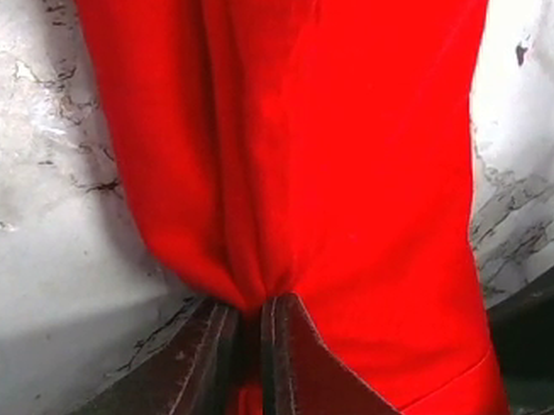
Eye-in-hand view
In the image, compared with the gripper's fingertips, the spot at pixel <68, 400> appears lower.
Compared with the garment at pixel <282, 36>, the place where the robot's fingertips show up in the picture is lower.
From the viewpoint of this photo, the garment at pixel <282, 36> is 107 millimetres away.
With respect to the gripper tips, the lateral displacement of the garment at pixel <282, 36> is 7 millimetres right.
